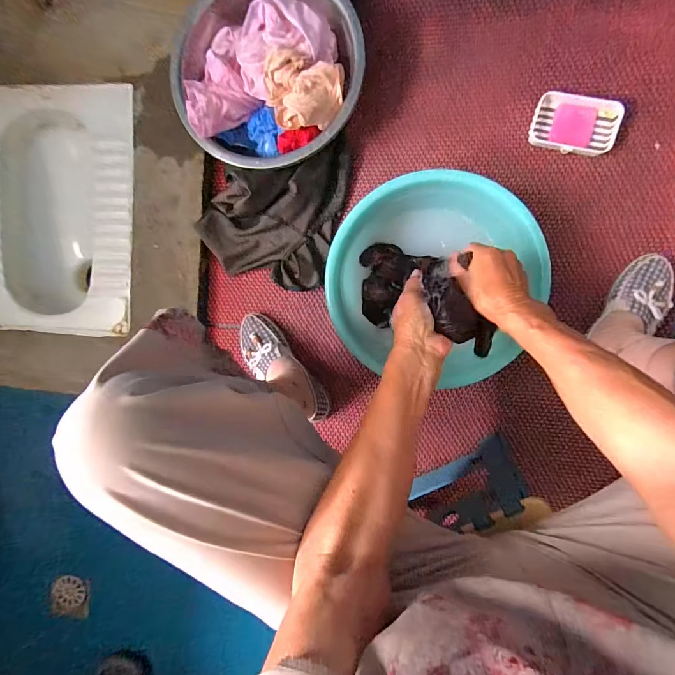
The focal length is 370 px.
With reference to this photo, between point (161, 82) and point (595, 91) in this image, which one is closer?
point (595, 91)

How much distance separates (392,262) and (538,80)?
0.395 metres

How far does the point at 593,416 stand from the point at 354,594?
0.257 metres

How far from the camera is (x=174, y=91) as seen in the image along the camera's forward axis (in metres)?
0.623

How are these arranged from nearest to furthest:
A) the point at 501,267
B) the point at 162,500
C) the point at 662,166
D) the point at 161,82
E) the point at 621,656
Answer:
the point at 621,656
the point at 162,500
the point at 501,267
the point at 662,166
the point at 161,82

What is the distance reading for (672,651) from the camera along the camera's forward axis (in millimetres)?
185

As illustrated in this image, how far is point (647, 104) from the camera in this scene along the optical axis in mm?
589

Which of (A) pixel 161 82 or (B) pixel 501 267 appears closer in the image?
(B) pixel 501 267

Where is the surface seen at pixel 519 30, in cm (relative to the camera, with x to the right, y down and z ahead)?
(30.6, -51.5, 62.0)

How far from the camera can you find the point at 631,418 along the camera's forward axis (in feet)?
0.986

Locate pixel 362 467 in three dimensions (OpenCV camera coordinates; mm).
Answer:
(23, 119, 339)

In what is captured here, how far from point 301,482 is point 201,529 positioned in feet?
0.334

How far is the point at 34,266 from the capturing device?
76.5 centimetres

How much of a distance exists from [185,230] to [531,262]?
60.1 centimetres

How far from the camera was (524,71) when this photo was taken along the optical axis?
627mm

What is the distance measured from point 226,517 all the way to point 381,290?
0.433m

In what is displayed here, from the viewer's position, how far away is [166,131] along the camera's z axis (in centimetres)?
68.2

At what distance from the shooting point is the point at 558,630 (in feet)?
0.743

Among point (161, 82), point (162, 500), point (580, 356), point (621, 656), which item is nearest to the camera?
point (621, 656)

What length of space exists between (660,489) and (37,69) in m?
1.178

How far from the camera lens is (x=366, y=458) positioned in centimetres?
34.5

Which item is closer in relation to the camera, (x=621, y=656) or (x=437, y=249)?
(x=621, y=656)

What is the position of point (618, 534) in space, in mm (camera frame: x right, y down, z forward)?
(279, 195, 366)
